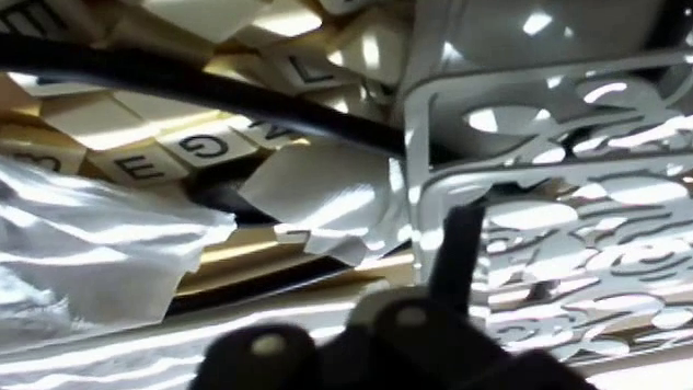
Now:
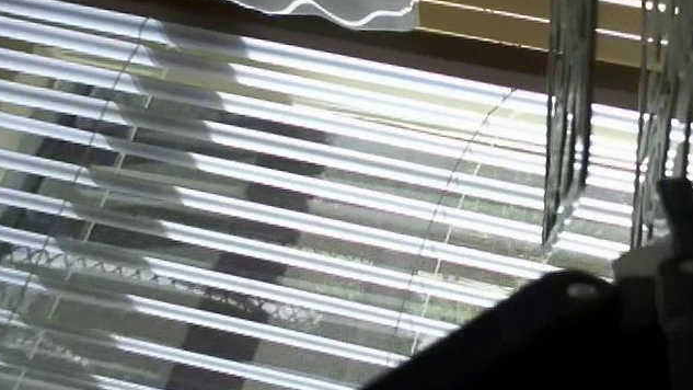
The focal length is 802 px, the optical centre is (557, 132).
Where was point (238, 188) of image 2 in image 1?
out of view
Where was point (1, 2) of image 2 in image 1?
out of view
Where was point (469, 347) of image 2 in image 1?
on the gripper
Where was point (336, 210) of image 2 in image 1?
out of view
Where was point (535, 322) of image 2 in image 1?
on the gripper
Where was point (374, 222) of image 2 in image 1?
out of view
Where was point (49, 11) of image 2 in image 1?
out of view
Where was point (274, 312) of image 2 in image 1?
out of view
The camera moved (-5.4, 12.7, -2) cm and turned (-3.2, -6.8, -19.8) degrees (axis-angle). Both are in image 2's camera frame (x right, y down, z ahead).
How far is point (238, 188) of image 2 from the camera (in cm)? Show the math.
Match in image 1: out of view, so can't triangulate
Depth ≈ 47.4 cm
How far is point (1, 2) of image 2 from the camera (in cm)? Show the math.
Match in image 1: out of view, so can't triangulate
Depth ≈ 51.3 cm
